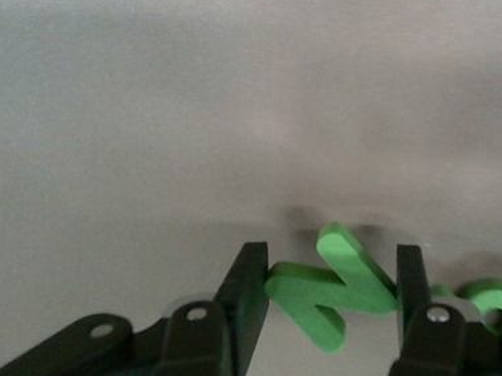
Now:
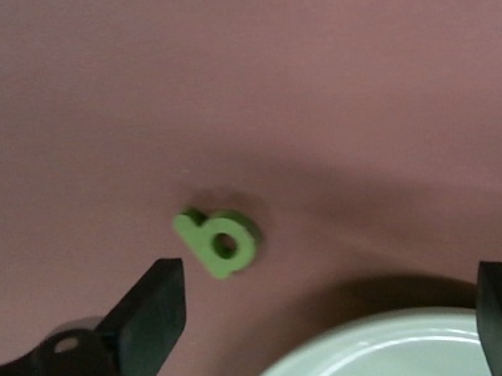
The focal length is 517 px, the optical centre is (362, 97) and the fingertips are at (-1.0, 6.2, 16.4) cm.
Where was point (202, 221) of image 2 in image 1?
[466, 297]
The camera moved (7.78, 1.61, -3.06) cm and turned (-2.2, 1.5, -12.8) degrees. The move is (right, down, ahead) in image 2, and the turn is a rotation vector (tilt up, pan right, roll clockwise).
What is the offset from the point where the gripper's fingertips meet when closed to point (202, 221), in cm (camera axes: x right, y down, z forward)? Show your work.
In image 1: (466, 297)
Lens distortion: small
Corrected for the turn = (466, 297) rotated by (2.2, -1.5, 12.8) degrees = (407, 290)
Shift in x = 407 - 202 = 205 px
Pixels from centre = 407 - 362 = 45 px
Depth = (focal length × move right - pixels from centre × move ahead) / shift = (517 × 7.78 - 45 × (-3.06)) / 205 = (4022.26 - (-137.7)) / 205 = 4159.96 / 205 = 20.3 cm
Right of the camera = (x - centre x) × depth / focal length = (202 - 362) × 20.3 / 517 = -6.3 cm
Down from the camera = (y - centre y) × depth / focal length = (221 - 97) × 20.3 / 517 = 4.9 cm
From the fingertips = (right, down, depth) - fingertips = (-6.3, 4.9, 20.3) - (-1.0, 6.2, 16.4) = (-5.3, -1.3, 3.9) cm
Between the fingers? no
